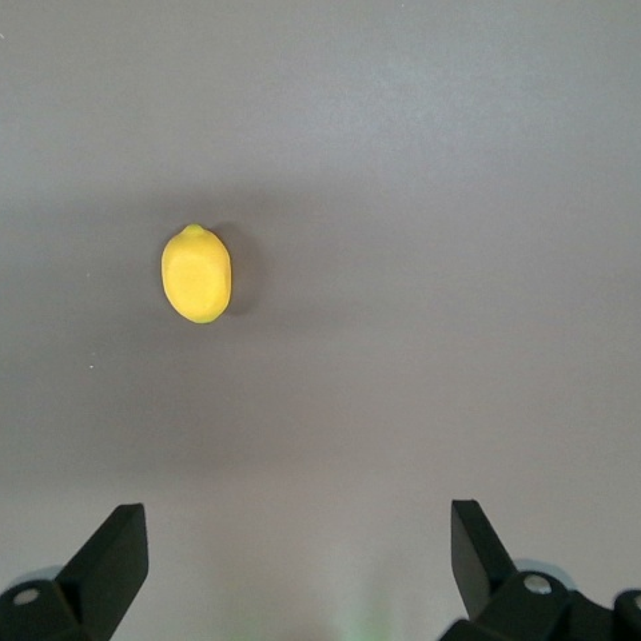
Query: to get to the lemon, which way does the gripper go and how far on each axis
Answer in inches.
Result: 4.3 inches to the left, 3.1 inches up, 11.9 inches forward
